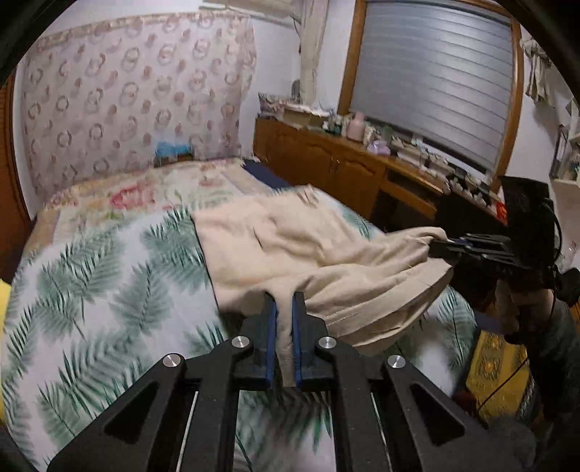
Between the beige garment located at (x=290, y=243) and the wooden dresser located at (x=344, y=163), the object deeper in the scene is the wooden dresser.
Relative to the camera, the leaf-print bed cover located at (x=101, y=276) sits at a depth of 226 mm.
Of the spot at (x=128, y=185) and the spot at (x=370, y=306), the more remote from the camera is the spot at (x=128, y=185).
From the lens, the spot at (x=454, y=297) is about 290 mm away.
The spot at (x=142, y=132) is at a depth of 1419 mm.
The depth of the spot at (x=392, y=169) is 1173 mm.
